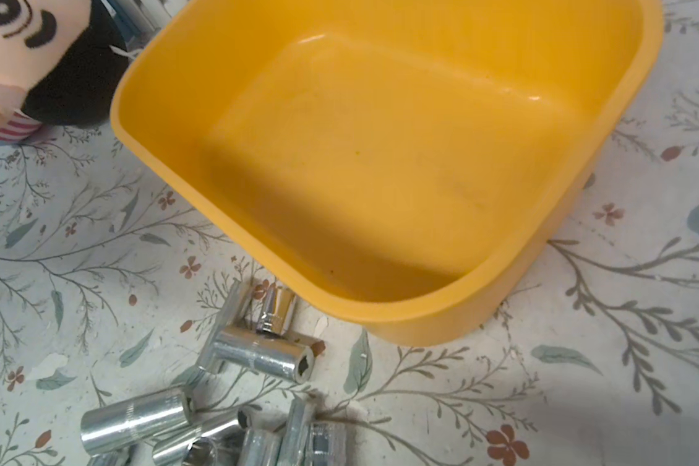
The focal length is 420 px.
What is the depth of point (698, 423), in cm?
14.2
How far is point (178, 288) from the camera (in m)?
0.251
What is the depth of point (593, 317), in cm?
16.6
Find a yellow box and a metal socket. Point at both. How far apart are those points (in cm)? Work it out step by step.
Yellow box: pixel (380, 94), depth ≈ 25.3 cm
Metal socket: pixel (133, 419), depth ≈ 19.3 cm
Difference across the image ≈ 20.4 cm
Depth difference = 25.3 − 19.3 = 6.0 cm
Total distance = √(difference across the image² + depth difference²) = √(20.4² + 6.0²) = 21.3 cm
